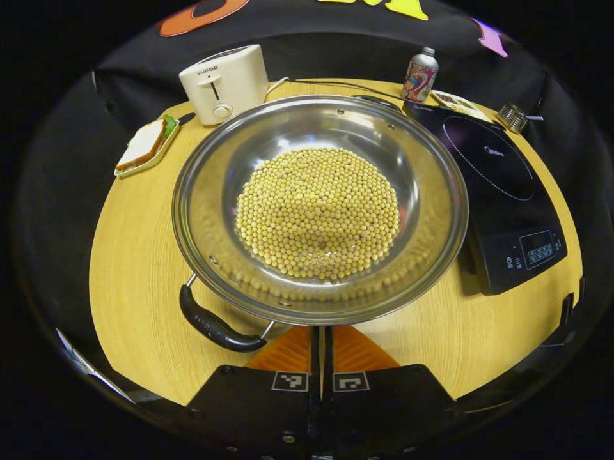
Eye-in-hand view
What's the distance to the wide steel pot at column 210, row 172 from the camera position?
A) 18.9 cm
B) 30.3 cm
A
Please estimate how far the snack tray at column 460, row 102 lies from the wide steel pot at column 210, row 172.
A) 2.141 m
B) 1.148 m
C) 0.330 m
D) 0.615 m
D
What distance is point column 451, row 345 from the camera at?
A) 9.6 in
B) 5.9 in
B
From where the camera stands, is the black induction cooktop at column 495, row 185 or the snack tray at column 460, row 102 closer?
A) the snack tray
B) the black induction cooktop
B
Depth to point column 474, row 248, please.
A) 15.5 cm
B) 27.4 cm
A
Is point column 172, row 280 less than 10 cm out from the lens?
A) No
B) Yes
A
